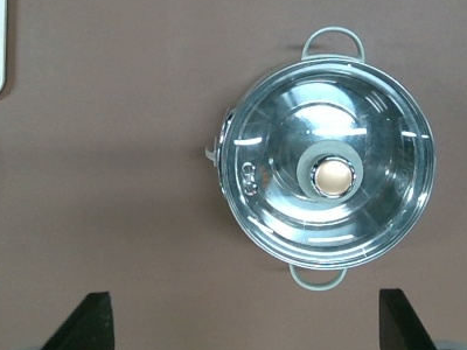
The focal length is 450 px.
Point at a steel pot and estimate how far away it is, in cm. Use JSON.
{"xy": [321, 155], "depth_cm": 46.7}
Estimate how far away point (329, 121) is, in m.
0.598
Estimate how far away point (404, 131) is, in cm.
54.1
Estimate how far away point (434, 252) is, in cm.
65.3
